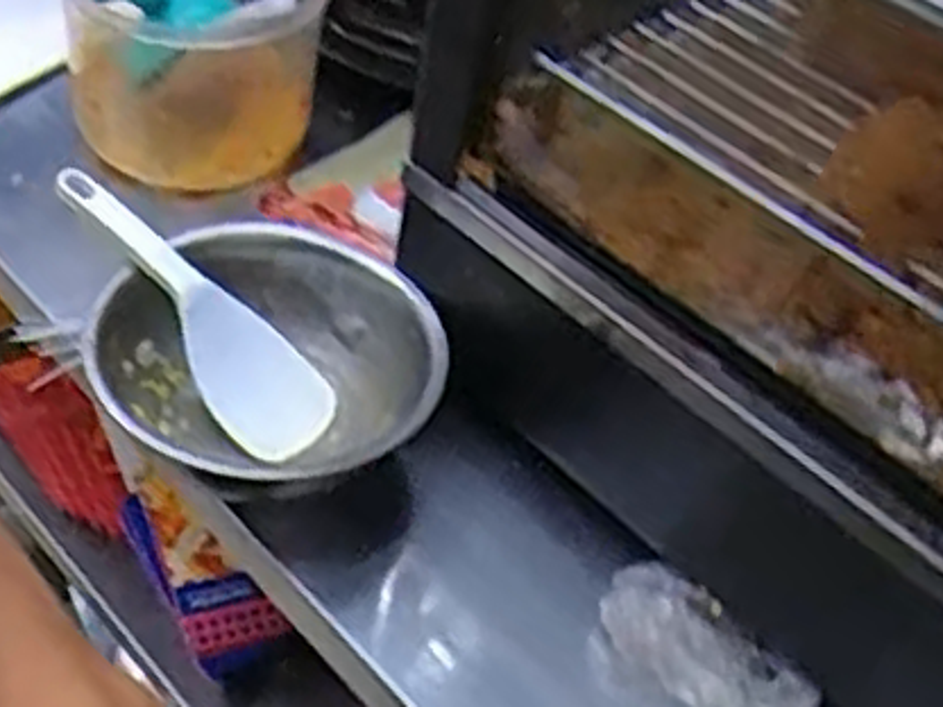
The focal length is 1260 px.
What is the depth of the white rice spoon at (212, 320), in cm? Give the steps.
Edges: (56, 180), (322, 437)
Actual span parallel to the image plane ≈ 19.9 cm
Span in the image = √((322 − 56)² + (437 − 180)²) = 370 px
Distance from the camera = focal length × actual span ÷ span in the image = 1260 × 19.9 ÷ 370 = 67.8 cm
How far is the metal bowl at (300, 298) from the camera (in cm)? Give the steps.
Edges: (81, 351), (448, 351)
Actual span parallel to the image plane ≈ 19.7 cm
Span in the image = 448 − 81 = 367 px
Distance from the camera = focal length × actual span ÷ span in the image = 1260 × 19.7 ÷ 367 = 67.6 cm
